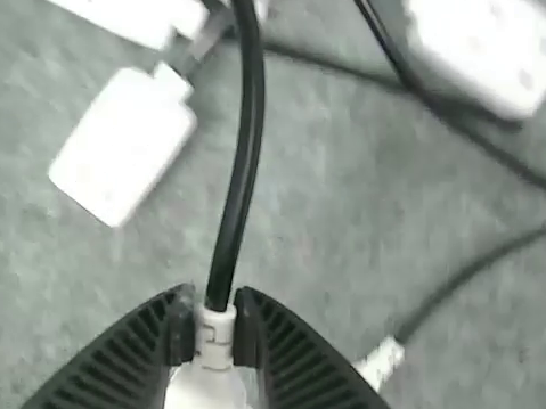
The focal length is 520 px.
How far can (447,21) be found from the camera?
7.13 inches

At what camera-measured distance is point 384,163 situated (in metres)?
0.209

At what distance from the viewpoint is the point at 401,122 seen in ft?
0.677

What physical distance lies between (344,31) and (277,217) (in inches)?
2.95

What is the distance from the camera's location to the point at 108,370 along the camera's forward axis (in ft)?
0.309

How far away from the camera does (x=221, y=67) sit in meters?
0.194

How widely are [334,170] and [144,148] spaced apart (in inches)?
2.99

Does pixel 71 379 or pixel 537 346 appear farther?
pixel 537 346

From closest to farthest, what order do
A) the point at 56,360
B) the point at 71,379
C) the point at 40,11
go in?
the point at 71,379
the point at 40,11
the point at 56,360

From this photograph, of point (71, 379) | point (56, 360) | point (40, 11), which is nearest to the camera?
point (71, 379)

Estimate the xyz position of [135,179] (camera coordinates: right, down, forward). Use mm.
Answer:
(-48, -9, 178)

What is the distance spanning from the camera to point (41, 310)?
0.209 metres

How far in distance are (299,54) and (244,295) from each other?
0.107m

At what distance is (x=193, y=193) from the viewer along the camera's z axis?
0.205m

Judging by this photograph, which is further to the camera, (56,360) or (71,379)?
(56,360)

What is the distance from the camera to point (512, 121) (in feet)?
0.691

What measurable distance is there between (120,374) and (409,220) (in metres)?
0.150

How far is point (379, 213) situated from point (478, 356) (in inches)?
3.18

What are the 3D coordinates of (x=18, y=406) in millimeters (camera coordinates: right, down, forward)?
(-111, 88, 218)

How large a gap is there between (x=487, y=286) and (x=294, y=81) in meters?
0.119

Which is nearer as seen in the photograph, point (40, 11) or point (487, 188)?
point (40, 11)

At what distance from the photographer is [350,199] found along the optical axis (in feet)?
0.694

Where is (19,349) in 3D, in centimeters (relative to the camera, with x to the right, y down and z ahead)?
(-10.7, 6.1, 21.1)
